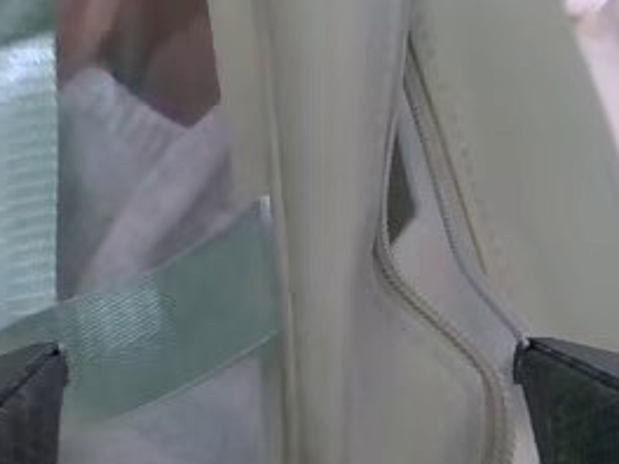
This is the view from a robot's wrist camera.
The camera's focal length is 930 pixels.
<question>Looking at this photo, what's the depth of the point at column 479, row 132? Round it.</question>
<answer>Roughly 0.15 m from the viewpoint.</answer>
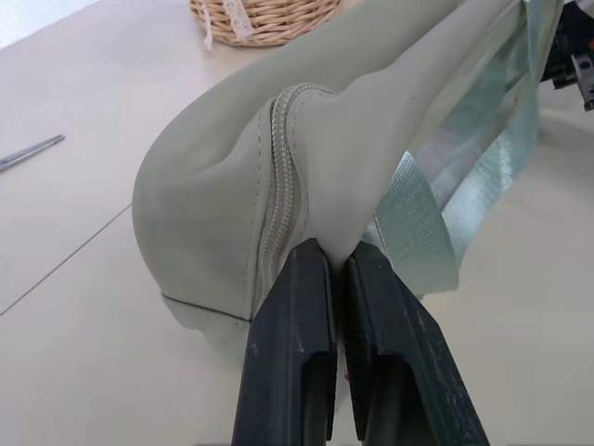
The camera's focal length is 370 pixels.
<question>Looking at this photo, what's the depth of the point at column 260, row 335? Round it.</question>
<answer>Roughly 0.06 m from the viewpoint.</answer>
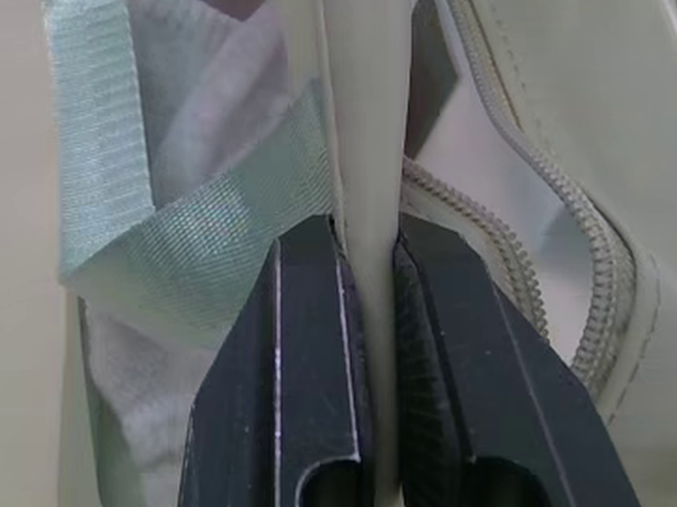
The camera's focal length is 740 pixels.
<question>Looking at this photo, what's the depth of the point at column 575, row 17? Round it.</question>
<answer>Roughly 0.13 m from the viewpoint.</answer>
